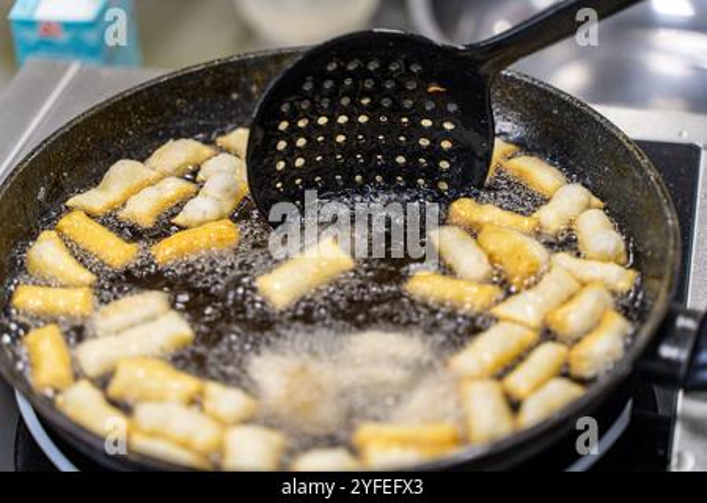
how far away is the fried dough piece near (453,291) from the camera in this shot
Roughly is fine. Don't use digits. Sixty-four centimetres.
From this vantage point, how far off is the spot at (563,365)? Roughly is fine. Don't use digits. Sixty-one centimetres.
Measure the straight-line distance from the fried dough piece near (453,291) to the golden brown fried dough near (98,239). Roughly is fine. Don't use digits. Sixteen centimetres.
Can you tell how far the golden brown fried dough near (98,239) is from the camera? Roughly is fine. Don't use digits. Sixty-eight centimetres.
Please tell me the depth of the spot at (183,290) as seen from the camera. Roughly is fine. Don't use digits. Sixty-six centimetres.
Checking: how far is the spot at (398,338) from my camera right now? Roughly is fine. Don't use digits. Sixty-two centimetres.
